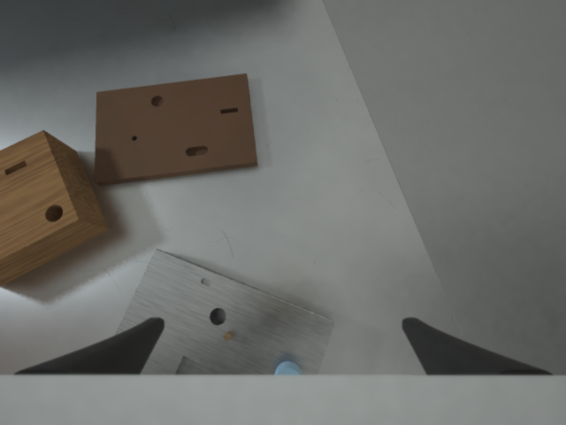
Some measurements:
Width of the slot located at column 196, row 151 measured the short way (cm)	1.2 centimetres
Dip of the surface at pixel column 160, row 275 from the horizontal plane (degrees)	0 degrees
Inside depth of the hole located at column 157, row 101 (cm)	0.6 centimetres
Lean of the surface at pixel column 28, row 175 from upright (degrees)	90 degrees
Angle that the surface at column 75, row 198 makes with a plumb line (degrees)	1 degree
